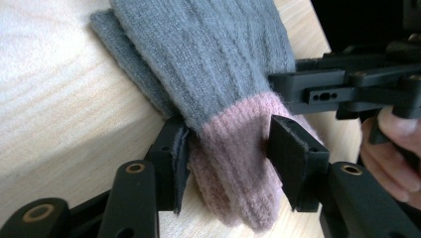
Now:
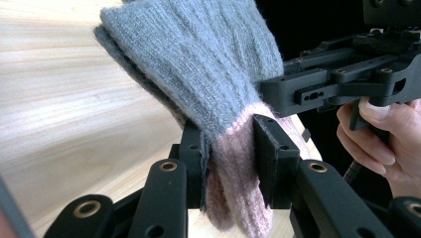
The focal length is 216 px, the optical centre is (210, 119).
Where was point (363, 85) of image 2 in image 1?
moved
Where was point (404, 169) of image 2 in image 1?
out of view
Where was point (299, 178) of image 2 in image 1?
on the gripper
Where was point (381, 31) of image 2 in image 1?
moved
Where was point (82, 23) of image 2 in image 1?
out of view
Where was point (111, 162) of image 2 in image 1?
out of view
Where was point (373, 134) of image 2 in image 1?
moved
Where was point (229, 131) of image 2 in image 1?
moved
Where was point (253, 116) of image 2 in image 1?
moved
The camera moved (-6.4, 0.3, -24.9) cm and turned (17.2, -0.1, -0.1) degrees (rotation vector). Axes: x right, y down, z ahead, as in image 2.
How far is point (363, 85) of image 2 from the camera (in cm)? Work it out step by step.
Same point in image 1: it moved, so can't triangulate
Depth ≈ 12.2 cm
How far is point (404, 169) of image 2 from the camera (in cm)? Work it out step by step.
Same point in image 1: out of view, so can't triangulate
Depth ≈ 18.5 cm
